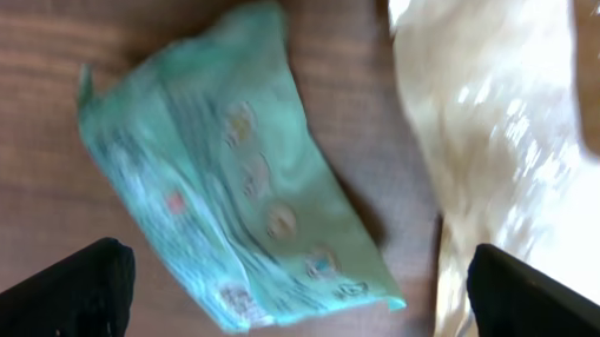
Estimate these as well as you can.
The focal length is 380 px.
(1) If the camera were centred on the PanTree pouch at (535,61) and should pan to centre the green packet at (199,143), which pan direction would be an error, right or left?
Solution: right
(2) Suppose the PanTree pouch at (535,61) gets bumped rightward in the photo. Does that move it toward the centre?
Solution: no
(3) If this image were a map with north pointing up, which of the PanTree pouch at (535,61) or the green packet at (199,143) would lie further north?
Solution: the PanTree pouch
